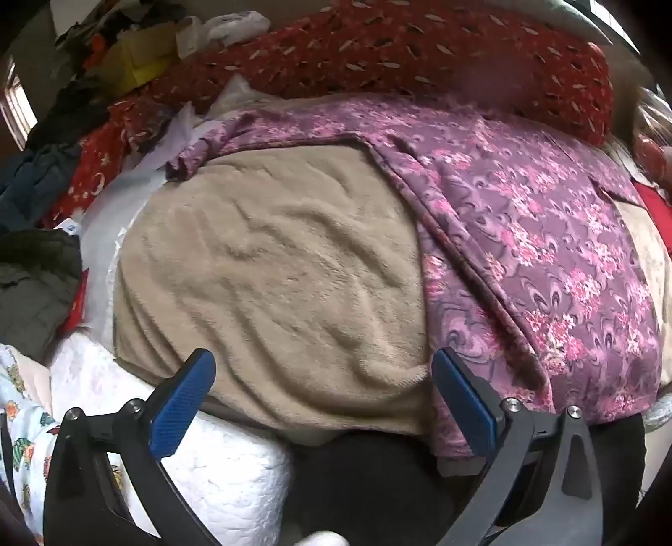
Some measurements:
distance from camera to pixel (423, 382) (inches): 6.1
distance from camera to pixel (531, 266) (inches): 6.9
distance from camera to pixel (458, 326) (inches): 6.4
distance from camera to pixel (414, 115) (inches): 14.9
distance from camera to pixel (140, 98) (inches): 20.7
